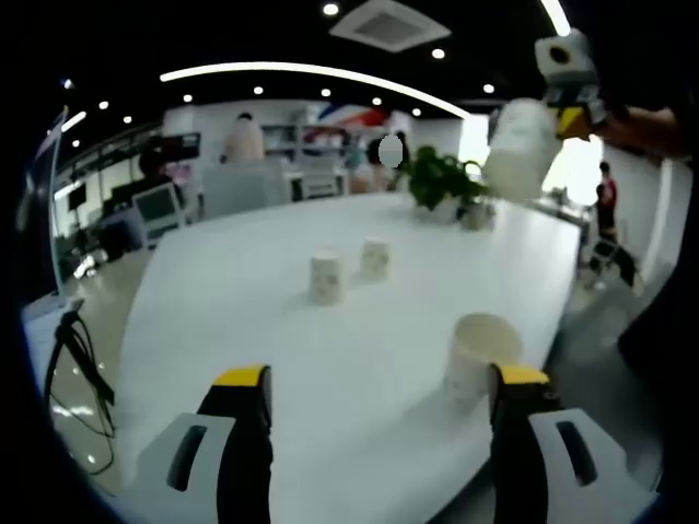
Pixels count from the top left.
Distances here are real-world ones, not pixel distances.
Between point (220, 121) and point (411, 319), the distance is 520.9 centimeters.
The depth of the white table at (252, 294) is 42.2 centimeters.
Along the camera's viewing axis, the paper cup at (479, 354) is 16.6 centimeters out.
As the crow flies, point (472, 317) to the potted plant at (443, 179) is 69.8 centimeters.
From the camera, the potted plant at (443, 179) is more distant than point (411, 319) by 40.7 centimeters.
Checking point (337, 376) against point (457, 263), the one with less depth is point (337, 376).
